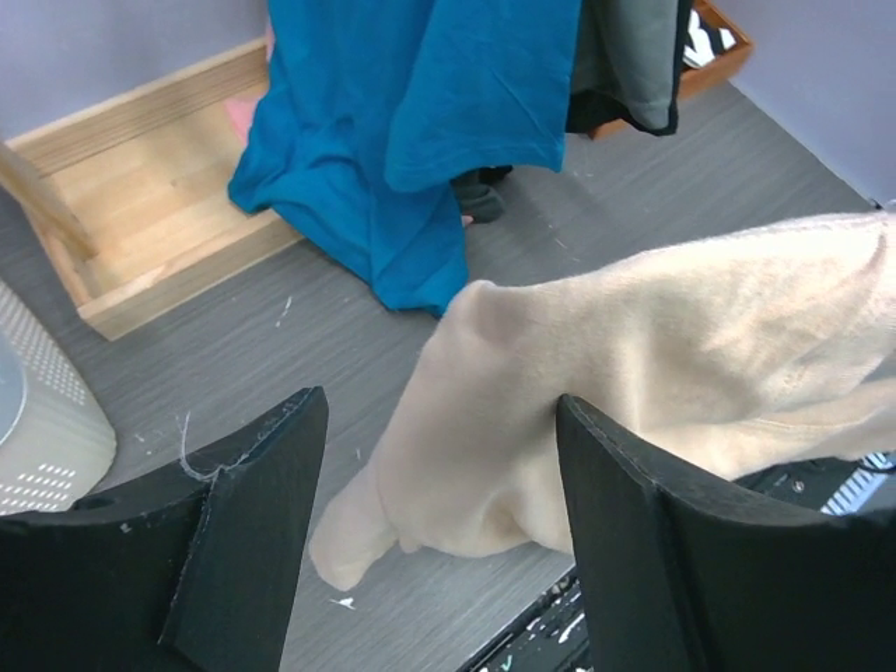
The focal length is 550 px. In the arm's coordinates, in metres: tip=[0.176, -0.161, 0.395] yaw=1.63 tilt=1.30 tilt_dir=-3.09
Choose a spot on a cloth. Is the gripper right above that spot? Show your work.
Cloth: pixel (465, 70)
Where the gripper would land: (438, 409)
Offset right in the picture: about 0.017 m
Offset up in the picture: about 0.242 m
Picture right, in the arm's axes = (cos(yaw), sin(yaw)) = (cos(1.63), sin(1.63)) = (-0.059, 0.998)
Picture up, in the arm's axes = (-sin(yaw), cos(yaw)) = (-0.998, -0.059)
Move = offset right * picture right + offset up * picture up = 0.017 * (-0.059, 0.998) + 0.242 * (-0.998, -0.059) = (-0.243, 0.003) m
New position = tip + move = (0.176, -0.161) + (-0.243, 0.003) = (-0.067, -0.158) m
Length of the move = sqrt((-0.243)^2 + 0.003^2) = 0.243 m
Lined up (within 0.02 m)? 0.243 >= 0.02, so no
